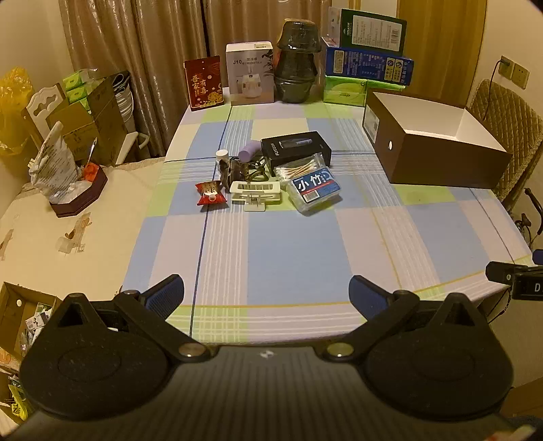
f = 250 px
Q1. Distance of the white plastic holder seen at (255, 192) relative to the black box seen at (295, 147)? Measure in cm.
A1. 14.1 cm

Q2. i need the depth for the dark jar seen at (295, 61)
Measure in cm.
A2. 61.6 cm

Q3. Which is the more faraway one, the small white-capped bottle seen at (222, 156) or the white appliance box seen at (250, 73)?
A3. The white appliance box

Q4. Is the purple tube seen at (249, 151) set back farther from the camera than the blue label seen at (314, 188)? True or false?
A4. True

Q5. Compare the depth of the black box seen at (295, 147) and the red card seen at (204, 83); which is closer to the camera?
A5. The black box

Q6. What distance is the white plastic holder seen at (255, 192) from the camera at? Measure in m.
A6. 0.416 m

